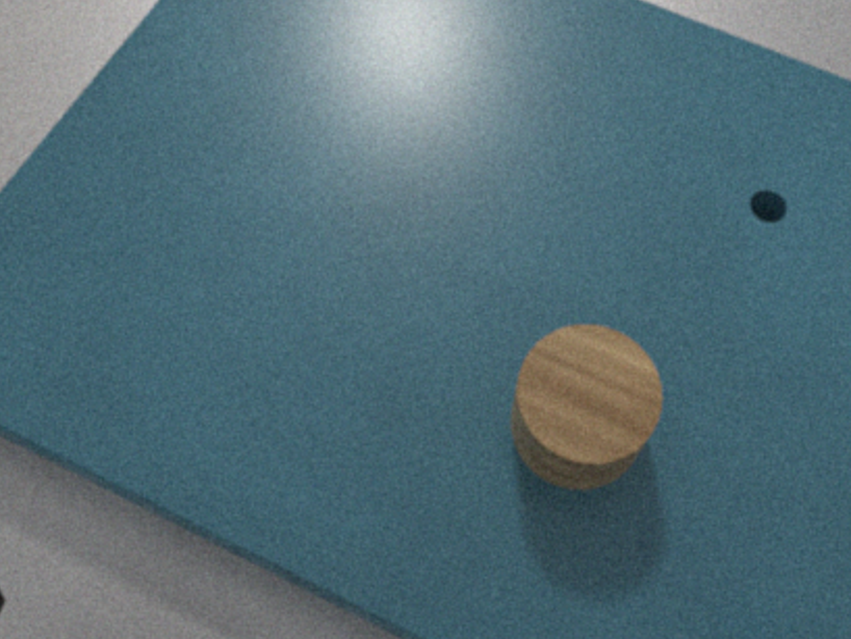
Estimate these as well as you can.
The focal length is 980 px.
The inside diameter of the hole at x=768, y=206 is 0.6 centimetres.
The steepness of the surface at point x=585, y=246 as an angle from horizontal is 0 deg.
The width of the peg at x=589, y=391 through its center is 1.9 centimetres.
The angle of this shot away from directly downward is 23 deg.
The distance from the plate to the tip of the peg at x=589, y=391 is 1.4 centimetres.
